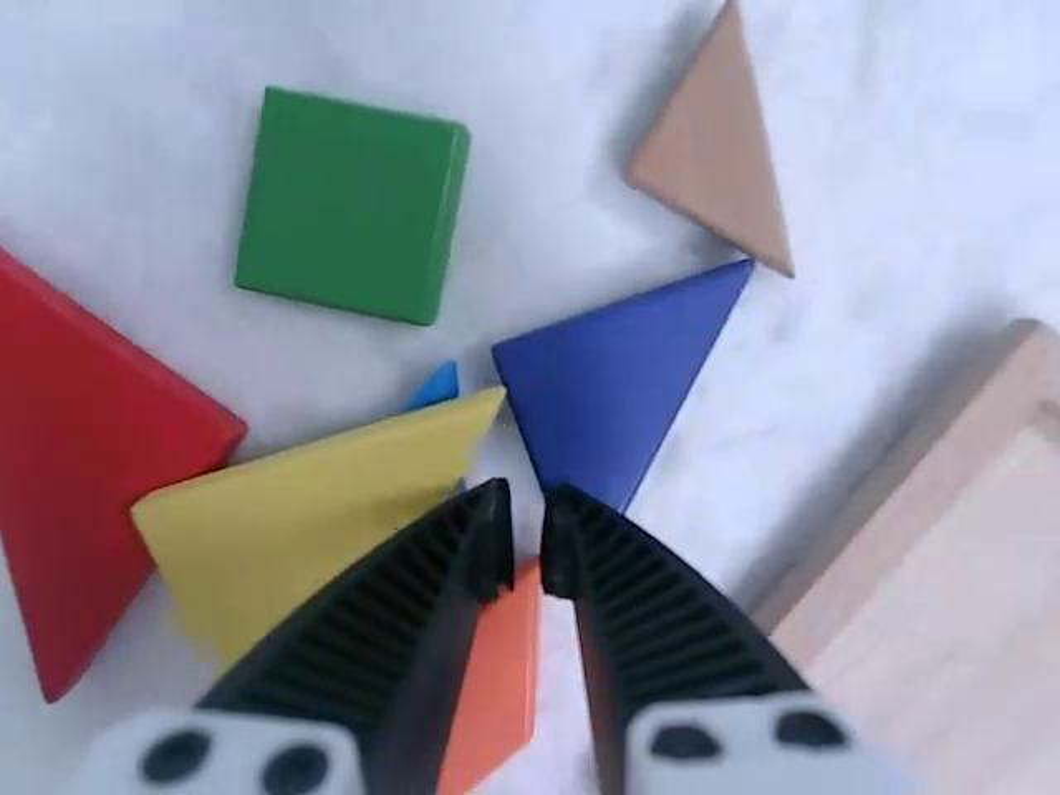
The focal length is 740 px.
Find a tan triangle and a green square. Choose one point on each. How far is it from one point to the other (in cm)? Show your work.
Tan triangle: at (716, 149), depth ~ 12.1 cm
Green square: at (351, 202), depth ~ 12.4 cm
Gap across the image ~ 6.0 cm
Depth gap = 12.4 - 12.1 = 0.3 cm
Straight-line distance = sqrt(gap across the image**2 + depth gap**2) = sqrt(6.0**2 + 0.3**2) = 6.0 cm
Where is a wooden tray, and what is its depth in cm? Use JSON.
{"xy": [961, 565], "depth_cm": 13.5}
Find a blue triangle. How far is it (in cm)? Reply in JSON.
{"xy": [613, 381], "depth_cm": 12.7}
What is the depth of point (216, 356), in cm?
13.6
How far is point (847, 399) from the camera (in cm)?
13.2
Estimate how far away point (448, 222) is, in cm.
12.6
